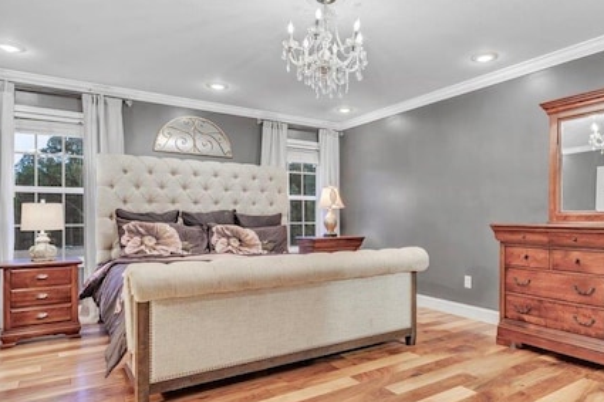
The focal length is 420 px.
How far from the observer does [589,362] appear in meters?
2.74

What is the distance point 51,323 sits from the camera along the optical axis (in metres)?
3.66

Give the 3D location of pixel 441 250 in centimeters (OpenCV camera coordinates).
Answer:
(152, 54, 445)

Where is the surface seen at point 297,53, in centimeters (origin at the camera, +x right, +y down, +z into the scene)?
(-2, -118, 346)

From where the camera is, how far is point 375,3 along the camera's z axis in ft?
8.85

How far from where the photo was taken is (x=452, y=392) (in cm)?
231

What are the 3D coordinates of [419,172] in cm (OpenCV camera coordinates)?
(137, -32, 476)

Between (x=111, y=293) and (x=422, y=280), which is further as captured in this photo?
(x=422, y=280)

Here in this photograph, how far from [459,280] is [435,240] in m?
0.52

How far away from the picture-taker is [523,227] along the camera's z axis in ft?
10.1

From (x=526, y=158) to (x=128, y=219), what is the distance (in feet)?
12.4

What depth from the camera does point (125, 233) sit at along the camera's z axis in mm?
3996

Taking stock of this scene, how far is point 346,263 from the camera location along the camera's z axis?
2.83 meters

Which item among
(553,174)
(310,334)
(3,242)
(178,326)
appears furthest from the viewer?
(3,242)

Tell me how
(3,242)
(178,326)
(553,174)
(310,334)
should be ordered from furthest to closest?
1. (3,242)
2. (553,174)
3. (310,334)
4. (178,326)

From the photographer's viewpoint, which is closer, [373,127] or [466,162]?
[466,162]

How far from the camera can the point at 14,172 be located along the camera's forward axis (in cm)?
431

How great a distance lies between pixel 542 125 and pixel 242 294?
288 centimetres

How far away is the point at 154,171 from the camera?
464 cm

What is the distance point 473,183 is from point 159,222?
3.15m

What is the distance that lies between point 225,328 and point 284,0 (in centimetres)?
204

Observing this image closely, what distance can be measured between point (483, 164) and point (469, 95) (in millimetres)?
730
